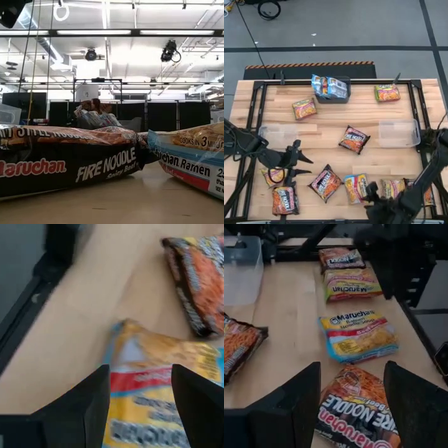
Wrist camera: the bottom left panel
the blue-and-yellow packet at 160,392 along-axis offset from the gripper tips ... 3.6 cm
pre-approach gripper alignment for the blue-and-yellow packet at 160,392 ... right: 1.7 cm and down: 3.9 cm
